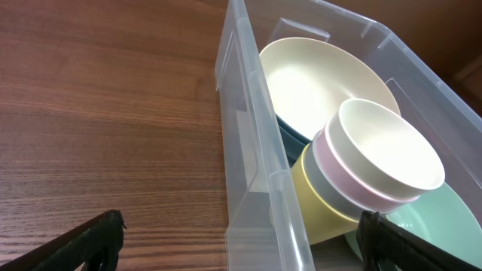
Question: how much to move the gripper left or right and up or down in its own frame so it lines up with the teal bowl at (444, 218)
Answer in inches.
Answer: Move 8.3 in to the right and 4.6 in down.

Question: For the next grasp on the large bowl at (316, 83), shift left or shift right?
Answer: Should be right.

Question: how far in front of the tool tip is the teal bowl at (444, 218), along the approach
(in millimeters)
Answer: Around 118 mm to go.

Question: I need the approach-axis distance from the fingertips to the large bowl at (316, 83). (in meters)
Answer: Still 0.304 m.

